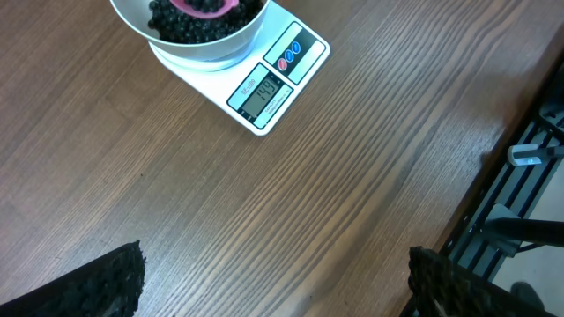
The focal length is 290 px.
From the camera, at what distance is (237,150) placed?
0.357 metres

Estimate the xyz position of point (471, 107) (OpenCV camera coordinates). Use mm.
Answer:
(254, -70, 383)

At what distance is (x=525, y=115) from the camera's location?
0.385 metres

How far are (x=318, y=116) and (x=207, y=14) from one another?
17.5 cm

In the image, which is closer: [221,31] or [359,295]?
[221,31]

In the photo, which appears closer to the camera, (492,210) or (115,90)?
(492,210)

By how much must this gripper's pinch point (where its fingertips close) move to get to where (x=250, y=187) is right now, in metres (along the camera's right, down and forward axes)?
(-0.038, 0.001, 0.256)

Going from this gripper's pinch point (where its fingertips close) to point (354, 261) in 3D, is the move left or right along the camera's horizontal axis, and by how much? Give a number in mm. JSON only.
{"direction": "right", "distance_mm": 88}

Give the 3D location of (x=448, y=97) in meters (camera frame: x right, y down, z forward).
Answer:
(0.223, -0.084, 0.384)

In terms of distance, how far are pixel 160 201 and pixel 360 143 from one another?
25.8cm

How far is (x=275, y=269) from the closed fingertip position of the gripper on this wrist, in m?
0.263

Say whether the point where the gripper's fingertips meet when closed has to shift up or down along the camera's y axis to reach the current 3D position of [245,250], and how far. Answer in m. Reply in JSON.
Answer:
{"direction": "down", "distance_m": 0.075}

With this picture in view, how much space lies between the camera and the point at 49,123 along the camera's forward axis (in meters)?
0.349

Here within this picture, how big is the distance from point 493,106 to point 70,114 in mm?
551

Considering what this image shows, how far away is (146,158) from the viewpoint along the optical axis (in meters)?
0.349

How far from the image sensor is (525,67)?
397 millimetres

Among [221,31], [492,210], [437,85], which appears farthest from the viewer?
[437,85]

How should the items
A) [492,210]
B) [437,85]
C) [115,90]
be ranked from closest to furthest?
[492,210] → [115,90] → [437,85]

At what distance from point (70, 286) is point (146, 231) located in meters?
0.300

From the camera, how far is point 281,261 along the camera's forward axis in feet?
1.119

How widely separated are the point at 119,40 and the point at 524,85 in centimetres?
55.2

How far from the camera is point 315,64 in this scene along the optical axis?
361 mm

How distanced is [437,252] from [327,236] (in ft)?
0.460

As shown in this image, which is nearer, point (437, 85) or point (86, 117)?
point (86, 117)

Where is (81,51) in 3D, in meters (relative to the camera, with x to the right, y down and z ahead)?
(-0.259, -0.139, 0.364)

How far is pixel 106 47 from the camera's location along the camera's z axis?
0.367 m

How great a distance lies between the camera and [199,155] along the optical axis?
353 mm
